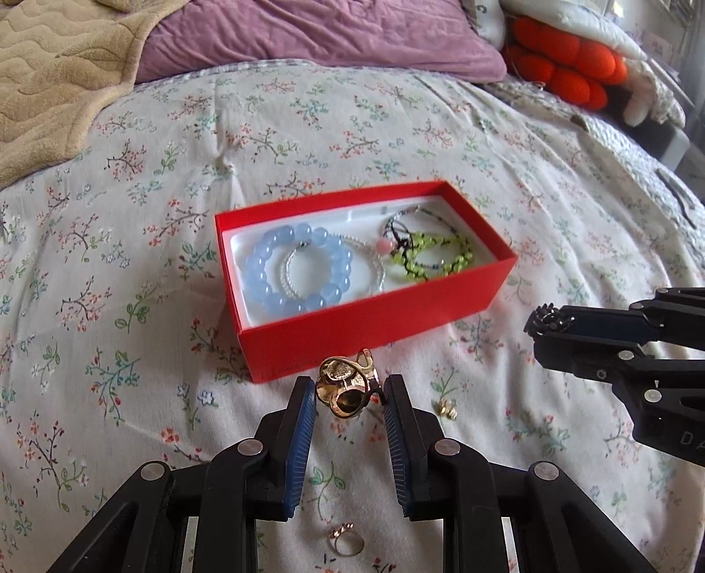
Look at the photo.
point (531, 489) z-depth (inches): 2.4
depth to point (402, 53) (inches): 20.5
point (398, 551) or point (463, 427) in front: point (398, 551)
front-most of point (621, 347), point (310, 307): point (621, 347)
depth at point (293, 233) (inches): 8.2
